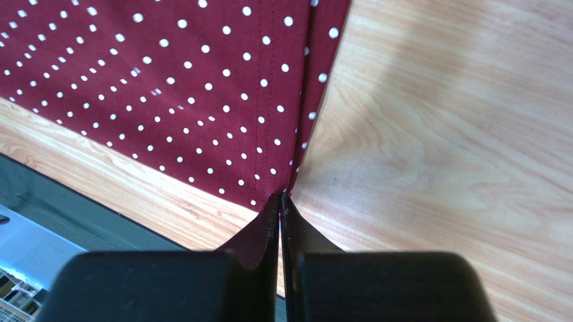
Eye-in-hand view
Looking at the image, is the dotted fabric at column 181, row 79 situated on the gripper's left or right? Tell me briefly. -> Left, that's it.
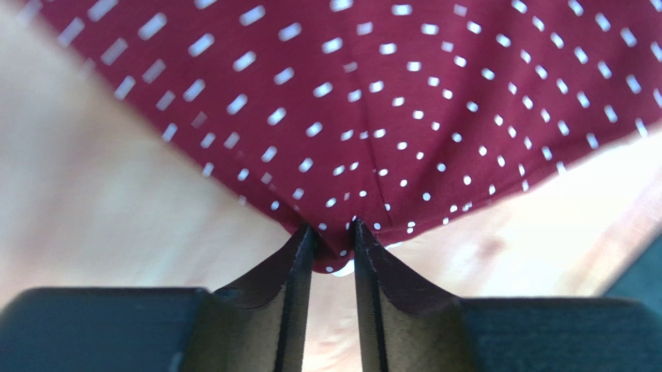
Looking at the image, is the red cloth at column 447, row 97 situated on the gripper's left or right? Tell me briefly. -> Right, that's it.
